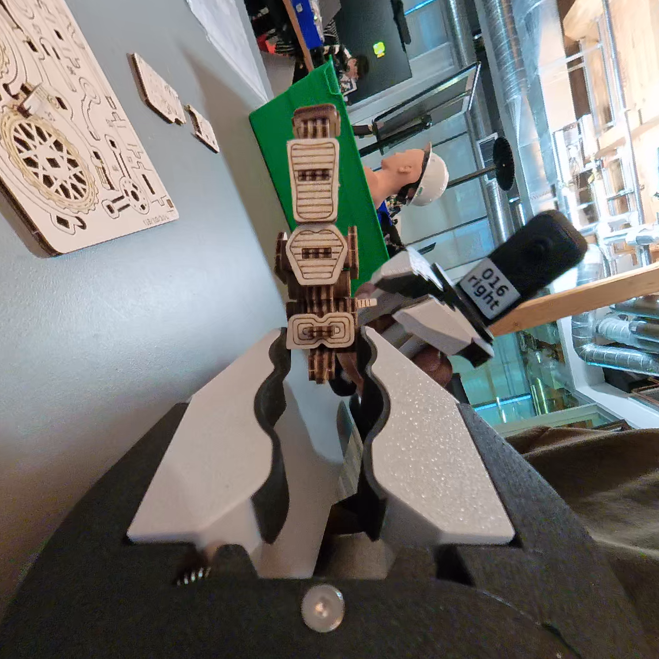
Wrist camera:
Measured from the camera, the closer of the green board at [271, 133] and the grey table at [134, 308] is the grey table.
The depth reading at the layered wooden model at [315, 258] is 12.4 cm.
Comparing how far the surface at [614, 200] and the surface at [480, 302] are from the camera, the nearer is the surface at [480, 302].
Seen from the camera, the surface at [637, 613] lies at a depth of 16.9 cm.
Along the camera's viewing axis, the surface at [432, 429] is 8.4 cm out.
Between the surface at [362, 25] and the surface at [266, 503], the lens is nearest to the surface at [266, 503].
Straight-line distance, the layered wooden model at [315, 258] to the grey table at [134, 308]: 7.8 cm.
